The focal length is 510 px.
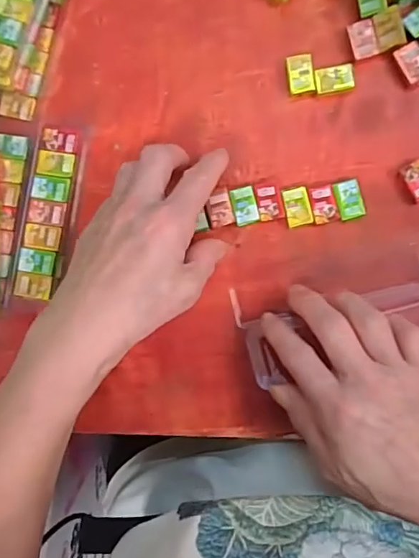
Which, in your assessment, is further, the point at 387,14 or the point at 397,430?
the point at 387,14

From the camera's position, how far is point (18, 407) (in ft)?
0.897

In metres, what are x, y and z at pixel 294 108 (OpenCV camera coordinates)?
(0.059, -0.118, 0.360)

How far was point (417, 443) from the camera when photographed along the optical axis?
0.934ft

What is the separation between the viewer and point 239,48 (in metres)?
0.367

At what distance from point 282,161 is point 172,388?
176 millimetres

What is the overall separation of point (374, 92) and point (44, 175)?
0.767 feet

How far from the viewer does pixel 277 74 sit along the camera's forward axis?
363 millimetres

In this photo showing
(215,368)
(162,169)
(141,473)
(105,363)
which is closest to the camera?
(105,363)

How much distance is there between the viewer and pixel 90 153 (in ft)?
1.207

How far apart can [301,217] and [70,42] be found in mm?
211

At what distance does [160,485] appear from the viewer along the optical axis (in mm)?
415

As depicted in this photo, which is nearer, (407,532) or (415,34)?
(407,532)

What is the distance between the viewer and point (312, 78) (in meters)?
0.354

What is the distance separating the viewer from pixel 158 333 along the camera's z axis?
0.353 meters

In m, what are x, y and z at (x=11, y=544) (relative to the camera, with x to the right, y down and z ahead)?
(-0.109, 0.146, 0.273)

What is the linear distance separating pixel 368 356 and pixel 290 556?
0.118m

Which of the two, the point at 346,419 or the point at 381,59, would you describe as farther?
the point at 381,59

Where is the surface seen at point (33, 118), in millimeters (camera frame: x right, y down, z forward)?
(-127, -115, 371)

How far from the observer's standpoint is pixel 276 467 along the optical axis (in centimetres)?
34.9

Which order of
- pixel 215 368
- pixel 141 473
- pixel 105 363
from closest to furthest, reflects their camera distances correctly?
pixel 105 363, pixel 215 368, pixel 141 473

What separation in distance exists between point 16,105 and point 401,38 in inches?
10.63
